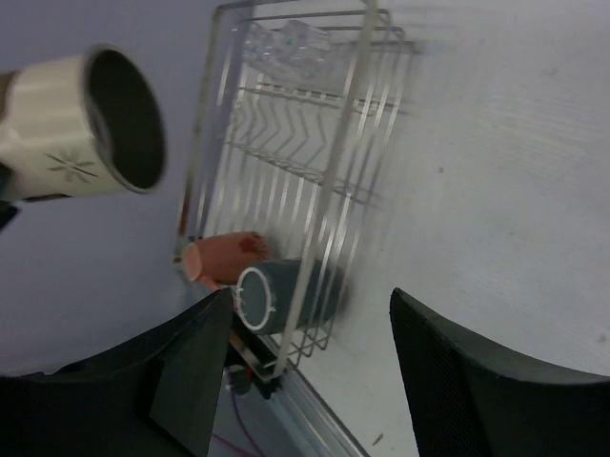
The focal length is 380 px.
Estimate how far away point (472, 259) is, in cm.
35.0
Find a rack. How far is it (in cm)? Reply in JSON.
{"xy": [293, 175], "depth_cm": 55.5}
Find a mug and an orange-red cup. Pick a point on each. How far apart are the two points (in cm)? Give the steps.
Mug: pixel (81, 124), depth ≈ 16.6 cm
Orange-red cup: pixel (219, 257), depth ≈ 51.1 cm
Gap across the image ≈ 8.4 cm
Depth gap = 51.1 - 16.6 = 34.5 cm
Straight-line distance = √(gap across the image² + depth gap²) = √(8.4² + 34.5²) = 35.5 cm
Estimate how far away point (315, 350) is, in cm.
51.8
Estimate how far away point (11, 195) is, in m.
0.195
